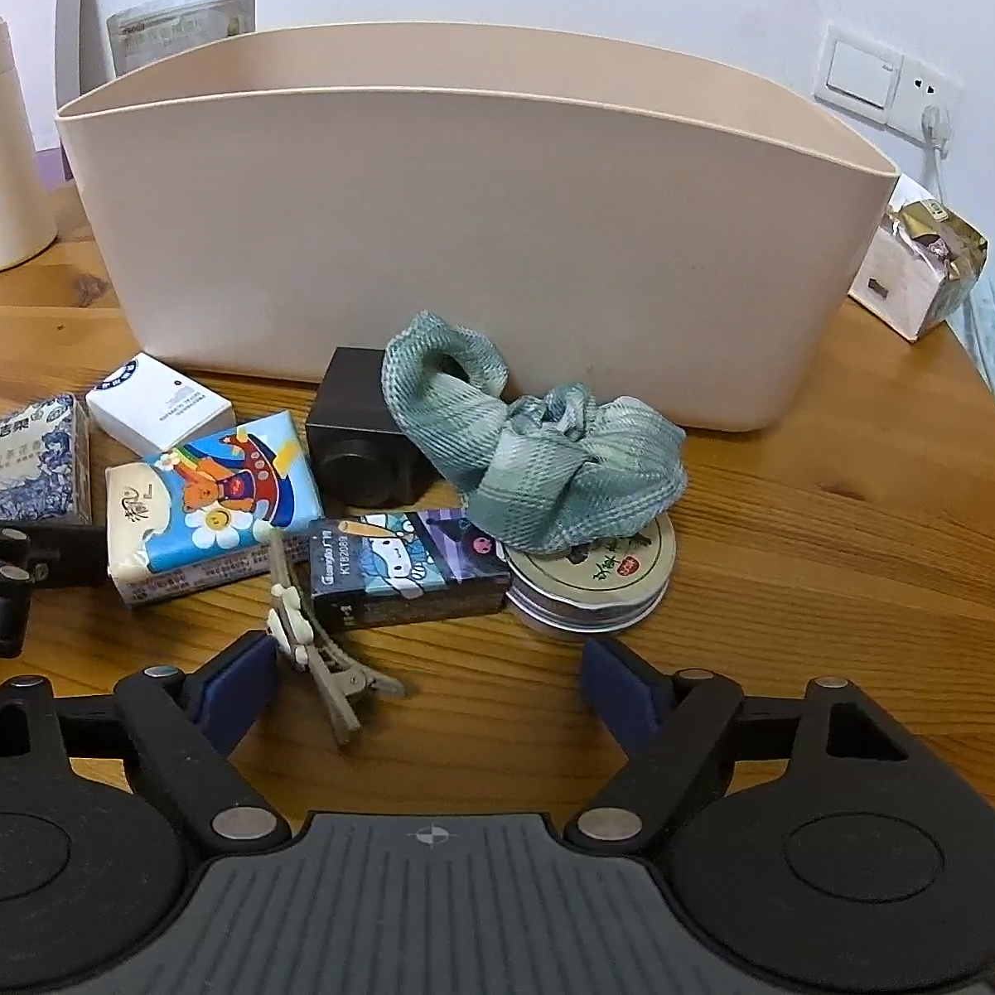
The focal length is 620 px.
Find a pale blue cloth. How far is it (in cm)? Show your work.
Position in the image: (553, 473)
Opposite edges: (384, 393), (663, 511)
Size in the image = sqrt((663 - 384)^2 + (511 - 393)^2) = 303 px
Physical size ≈ 7.3 cm
Distance = focal length * physical size / size in the image = 620 * 7.3 / 303 = 14.9 cm
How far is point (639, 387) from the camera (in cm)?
20.0
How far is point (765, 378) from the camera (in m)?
0.188
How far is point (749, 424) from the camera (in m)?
0.208
